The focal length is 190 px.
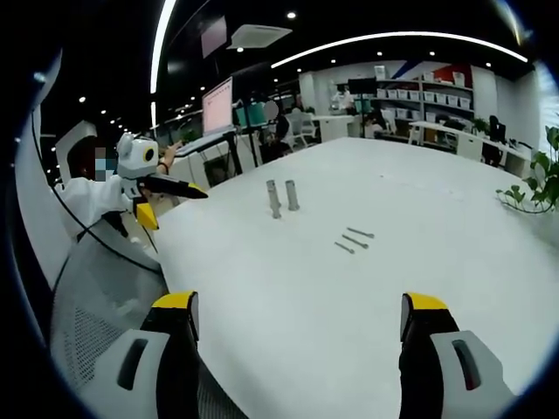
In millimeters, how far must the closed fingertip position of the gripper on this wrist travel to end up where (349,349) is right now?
99

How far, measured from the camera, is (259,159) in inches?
90.37

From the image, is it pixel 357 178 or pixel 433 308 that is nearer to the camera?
pixel 433 308

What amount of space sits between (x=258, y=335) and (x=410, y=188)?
0.468m

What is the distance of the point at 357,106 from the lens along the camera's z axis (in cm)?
331.3

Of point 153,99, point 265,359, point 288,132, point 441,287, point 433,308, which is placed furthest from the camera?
point 153,99

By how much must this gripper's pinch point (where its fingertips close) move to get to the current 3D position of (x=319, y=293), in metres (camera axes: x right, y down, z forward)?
(0.033, 0.039, 0.093)

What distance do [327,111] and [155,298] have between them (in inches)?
242.25

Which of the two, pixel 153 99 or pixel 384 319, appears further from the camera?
pixel 153 99

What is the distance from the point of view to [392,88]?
11.974ft

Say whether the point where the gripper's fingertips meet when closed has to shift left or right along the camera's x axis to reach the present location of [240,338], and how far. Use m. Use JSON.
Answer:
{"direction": "left", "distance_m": 0.062}

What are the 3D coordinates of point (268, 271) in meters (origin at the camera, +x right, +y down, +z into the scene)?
(-0.032, 0.085, 0.265)

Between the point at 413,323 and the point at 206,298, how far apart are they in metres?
0.257

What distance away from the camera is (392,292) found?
0.193m

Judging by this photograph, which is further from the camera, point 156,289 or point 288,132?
point 288,132

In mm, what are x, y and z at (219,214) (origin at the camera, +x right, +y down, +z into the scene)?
(-178, 0, 447)

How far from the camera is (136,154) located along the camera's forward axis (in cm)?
21.8

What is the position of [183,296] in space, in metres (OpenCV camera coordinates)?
(-0.061, 0.047, 0.086)

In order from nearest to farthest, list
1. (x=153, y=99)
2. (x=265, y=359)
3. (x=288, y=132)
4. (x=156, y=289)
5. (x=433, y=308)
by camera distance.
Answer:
(x=433, y=308) < (x=265, y=359) < (x=156, y=289) < (x=288, y=132) < (x=153, y=99)

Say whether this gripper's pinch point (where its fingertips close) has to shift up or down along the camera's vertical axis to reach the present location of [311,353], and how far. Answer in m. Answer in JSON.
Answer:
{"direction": "down", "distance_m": 0.082}

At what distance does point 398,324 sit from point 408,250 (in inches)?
5.15

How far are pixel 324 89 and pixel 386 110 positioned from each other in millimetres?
2162

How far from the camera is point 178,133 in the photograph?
13.860 ft

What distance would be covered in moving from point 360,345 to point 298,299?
0.097 m

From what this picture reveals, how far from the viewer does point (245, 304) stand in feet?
0.717

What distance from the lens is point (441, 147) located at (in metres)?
3.109

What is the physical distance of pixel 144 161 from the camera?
0.237 meters
